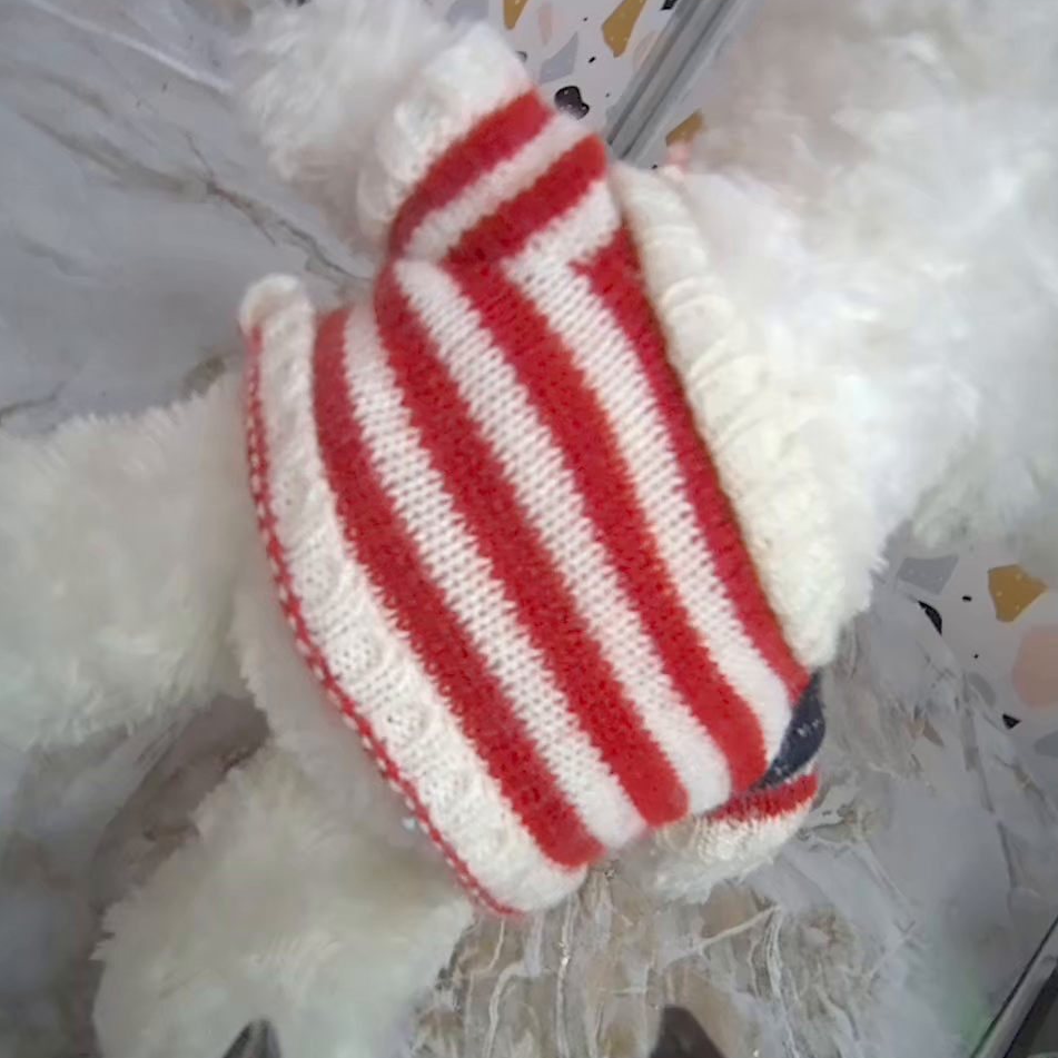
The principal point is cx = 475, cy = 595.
Hey, could you tell me where the teddy bear sits relative to the gripper camera? Give me x, y, z in centimeters, with the axes defined as x forward, y right, z down.
(11.6, 0.7, -1.6)
